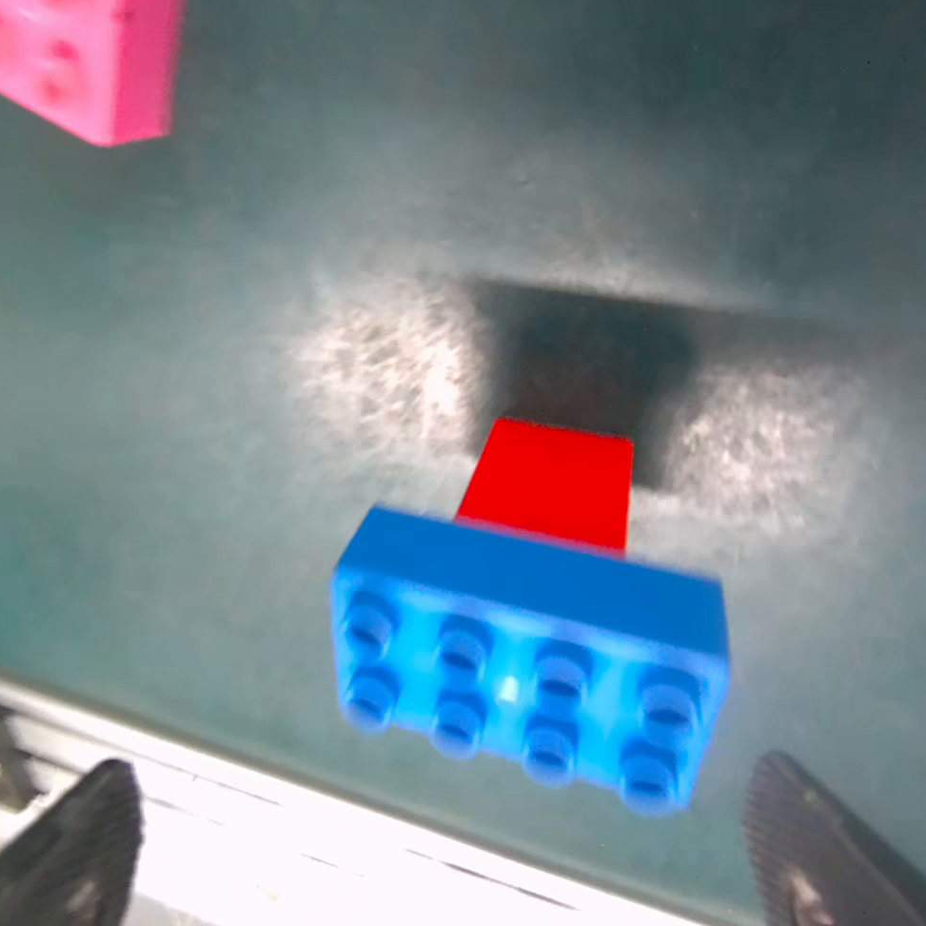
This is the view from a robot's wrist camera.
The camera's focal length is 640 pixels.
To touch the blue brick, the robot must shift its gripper 0.8 inches right, 0.5 inches up and 0.6 inches forward.
